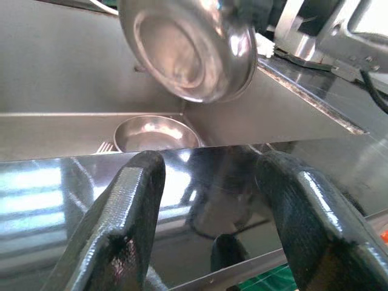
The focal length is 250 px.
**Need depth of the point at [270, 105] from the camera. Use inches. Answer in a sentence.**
Relative to the camera, the point at [270, 105] sits at a depth of 15.5 in.

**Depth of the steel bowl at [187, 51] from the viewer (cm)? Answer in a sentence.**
Along the camera's viewing axis, the steel bowl at [187, 51] is 20.8 cm out.

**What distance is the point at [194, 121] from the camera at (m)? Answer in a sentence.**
The distance between the lens and the point at [194, 121] is 0.594 m.

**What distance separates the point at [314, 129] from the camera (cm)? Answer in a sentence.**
The point at [314, 129] lies at roughly 32.9 cm from the camera.

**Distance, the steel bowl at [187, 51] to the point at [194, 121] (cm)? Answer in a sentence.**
In the real scene, the steel bowl at [187, 51] and the point at [194, 121] are separated by 38.7 cm, point to point.

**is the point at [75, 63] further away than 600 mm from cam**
nope

